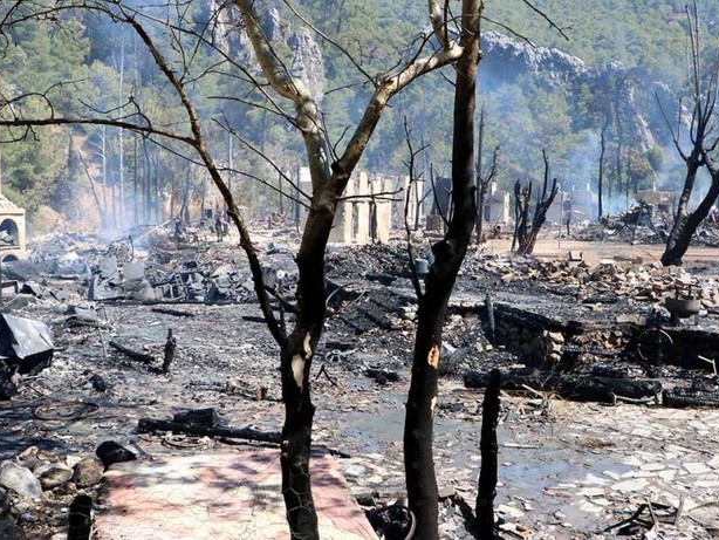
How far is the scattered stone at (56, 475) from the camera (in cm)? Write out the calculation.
Opposite edges: (34, 473), (73, 473)
Real span ≈ 25.5 cm
Span in the image = 73 − 34 = 39 px
Focal length ≈ 790 px
Depth = focal length × real span ÷ span in the image = 790 × 25.5 ÷ 39 = 516.5 cm
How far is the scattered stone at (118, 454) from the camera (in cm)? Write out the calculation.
Opposite edges: (101, 462), (135, 452)
Real span ≈ 24.5 cm
Span in the image = √((135 − 101)² + (462 − 452)²) = 35 px
Depth = focal length × real span ÷ span in the image = 790 × 24.5 ÷ 35 = 553.0 cm
